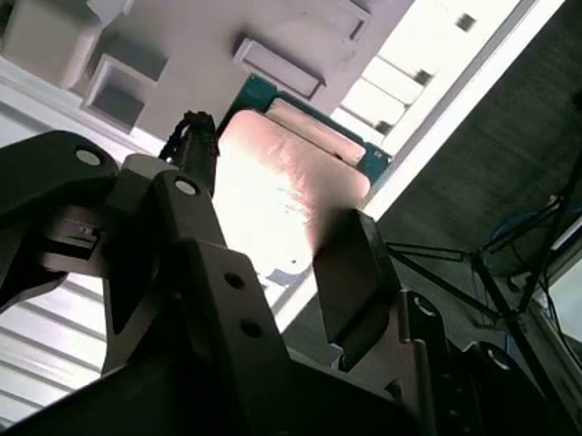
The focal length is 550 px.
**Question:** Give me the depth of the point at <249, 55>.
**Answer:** 0.325 m

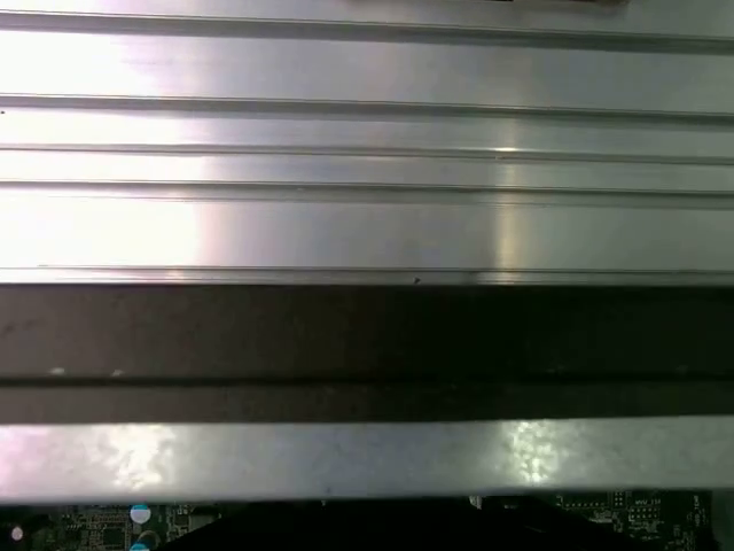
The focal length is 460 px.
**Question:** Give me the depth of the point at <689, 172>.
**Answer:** 0.221 m

